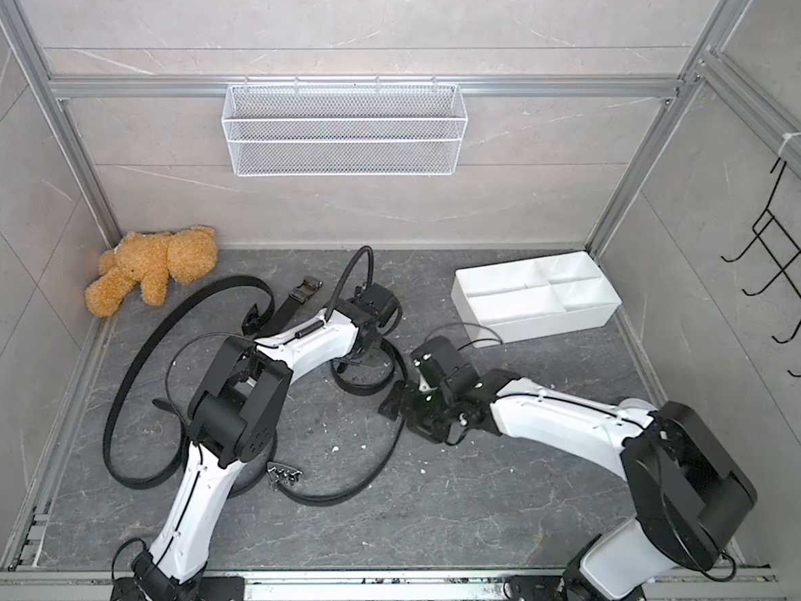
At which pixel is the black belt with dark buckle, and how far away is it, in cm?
(265, 321), 107.3 cm
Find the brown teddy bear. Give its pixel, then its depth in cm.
(183, 255), 108.1 cm
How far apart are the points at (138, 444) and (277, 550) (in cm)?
32.2
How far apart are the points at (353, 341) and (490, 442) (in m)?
0.378
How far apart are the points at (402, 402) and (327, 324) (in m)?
0.205
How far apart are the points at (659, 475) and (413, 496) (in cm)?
47.9
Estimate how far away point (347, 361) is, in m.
0.922
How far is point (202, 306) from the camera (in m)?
1.122
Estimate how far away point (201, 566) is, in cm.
66.7
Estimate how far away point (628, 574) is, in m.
0.578
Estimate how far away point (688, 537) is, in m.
0.445
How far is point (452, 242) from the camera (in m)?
1.271
